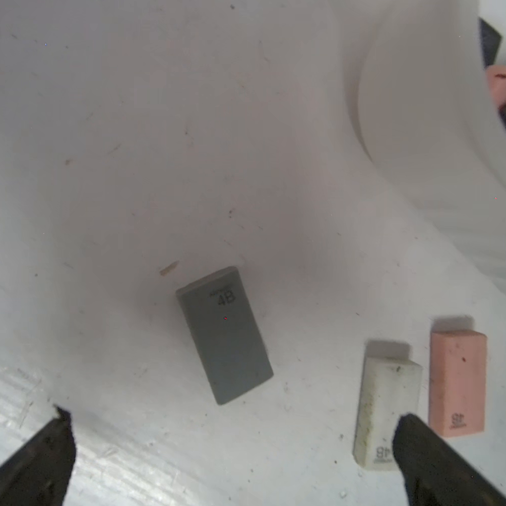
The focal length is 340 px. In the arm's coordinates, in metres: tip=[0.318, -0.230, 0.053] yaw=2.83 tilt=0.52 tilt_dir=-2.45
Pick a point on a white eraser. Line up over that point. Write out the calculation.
White eraser: pixel (382, 403)
Where the gripper would land: (202, 377)
Offset right in the image ≈ 0.079 m
Offset up in the image ≈ -0.020 m
Image right, in the arm's axes = (cos(yaw), sin(yaw)) = (cos(2.83), sin(2.83)) = (-0.952, 0.307)
Image up, in the arm's axes = (-sin(yaw), cos(yaw)) = (-0.307, -0.952)
Move = offset right * image right + offset up * image up = 0.079 * (-0.952, 0.307) + (-0.020) * (-0.307, -0.952) = (-0.069, 0.043) m
New position = tip + move = (0.318, -0.230) + (-0.069, 0.043) = (0.249, -0.187) m
Distance to move = sqrt((-0.069)^2 + 0.043^2) = 0.081 m
Lined up before the move (within 0.02 m)? 0.081 >= 0.02, so no
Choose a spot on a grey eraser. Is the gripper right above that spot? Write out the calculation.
Grey eraser: pixel (225, 334)
Where the gripper would land: (202, 377)
Offset right in the image ≈ 0.009 m
Offset up in the image ≈ 0.015 m
Image right, in the arm's axes = (cos(yaw), sin(yaw)) = (cos(2.83), sin(2.83)) = (-0.952, 0.307)
Image up, in the arm's axes = (-sin(yaw), cos(yaw)) = (-0.307, -0.952)
Move = offset right * image right + offset up * image up = 0.009 * (-0.952, 0.307) + 0.015 * (-0.307, -0.952) = (-0.013, -0.012) m
New position = tip + move = (0.318, -0.230) + (-0.013, -0.012) = (0.305, -0.242) m
Distance to move = sqrt((-0.013)^2 + (-0.012)^2) = 0.018 m
Lined up (within 0.02 m)? 0.018 < 0.02, so yes
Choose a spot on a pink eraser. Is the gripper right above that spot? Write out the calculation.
Pink eraser: pixel (457, 375)
Where the gripper would land: (202, 377)
Offset right in the image ≈ 0.121 m
Offset up in the image ≈ -0.013 m
Image right, in the arm's axes = (cos(yaw), sin(yaw)) = (cos(2.83), sin(2.83)) = (-0.952, 0.307)
Image up, in the arm's axes = (-sin(yaw), cos(yaw)) = (-0.307, -0.952)
Move = offset right * image right + offset up * image up = 0.121 * (-0.952, 0.307) + (-0.013) * (-0.307, -0.952) = (-0.111, 0.050) m
New position = tip + move = (0.318, -0.230) + (-0.111, 0.050) = (0.207, -0.180) m
Distance to move = sqrt((-0.111)^2 + 0.050^2) = 0.122 m
Lined up (within 0.02 m)? 0.122 >= 0.02, so no
